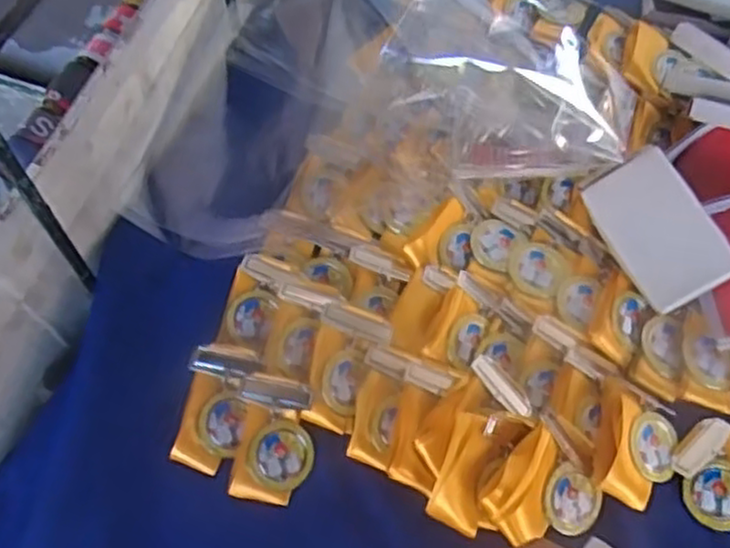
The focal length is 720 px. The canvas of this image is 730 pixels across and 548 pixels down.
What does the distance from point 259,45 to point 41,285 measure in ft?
0.745

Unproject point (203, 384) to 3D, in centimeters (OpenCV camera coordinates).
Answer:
(-9.5, 6.4, 42.0)

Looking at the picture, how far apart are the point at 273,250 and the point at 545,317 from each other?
174 millimetres

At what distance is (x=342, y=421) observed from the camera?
0.415 m

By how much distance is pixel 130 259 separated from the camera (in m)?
0.437

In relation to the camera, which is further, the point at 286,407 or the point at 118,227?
the point at 118,227

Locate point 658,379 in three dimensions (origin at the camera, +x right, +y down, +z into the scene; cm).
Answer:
(17.5, 6.3, 42.8)

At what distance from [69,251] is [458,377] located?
0.774ft

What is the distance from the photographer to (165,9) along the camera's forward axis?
1.445 feet

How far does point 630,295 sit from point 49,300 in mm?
349

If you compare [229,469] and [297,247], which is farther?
[297,247]

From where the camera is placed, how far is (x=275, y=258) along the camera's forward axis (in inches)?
17.93

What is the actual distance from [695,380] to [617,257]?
85mm

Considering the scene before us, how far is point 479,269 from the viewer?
0.454 m

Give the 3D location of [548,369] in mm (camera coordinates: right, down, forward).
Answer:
(110, 57, 430)

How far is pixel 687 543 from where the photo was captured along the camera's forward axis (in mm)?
394

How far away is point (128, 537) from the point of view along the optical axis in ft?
1.251

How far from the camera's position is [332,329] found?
427mm

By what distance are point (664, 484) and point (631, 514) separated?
2.6 centimetres

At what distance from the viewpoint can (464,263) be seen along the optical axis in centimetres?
45.8
